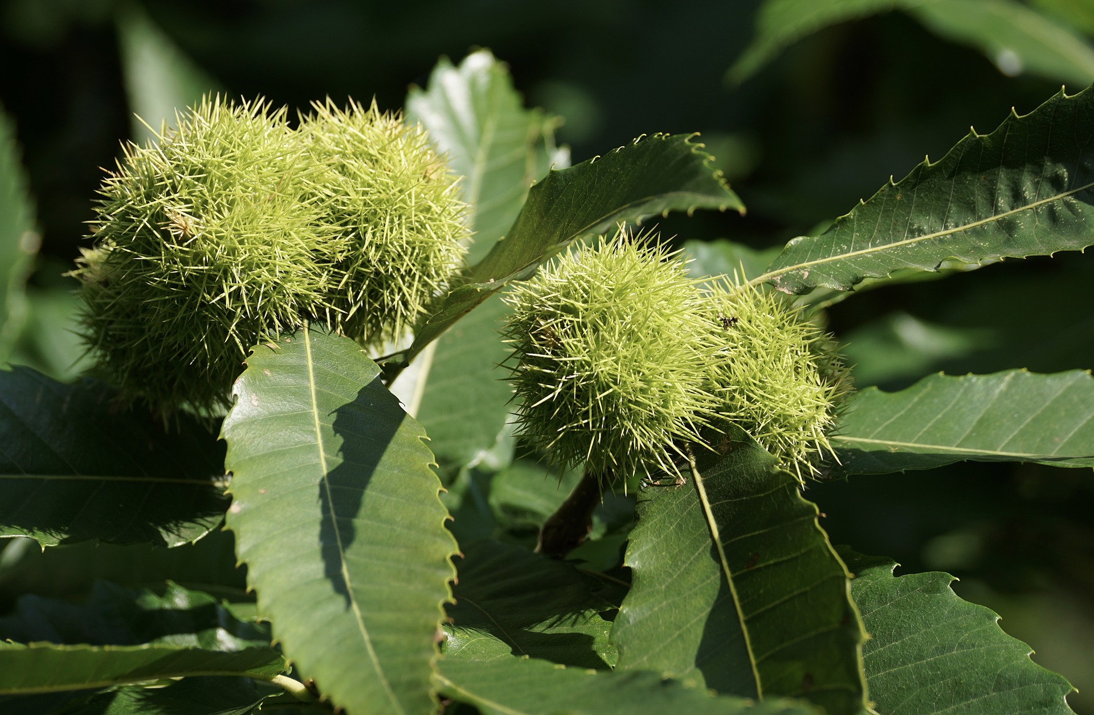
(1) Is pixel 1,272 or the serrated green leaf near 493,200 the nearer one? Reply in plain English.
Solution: That would be the serrated green leaf near 493,200.
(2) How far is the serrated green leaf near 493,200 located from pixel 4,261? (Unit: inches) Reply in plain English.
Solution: 6.3in
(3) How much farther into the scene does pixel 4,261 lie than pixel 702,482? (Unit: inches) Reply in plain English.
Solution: That's about 5.9in.
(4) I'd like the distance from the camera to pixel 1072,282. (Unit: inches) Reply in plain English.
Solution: 15.2in.
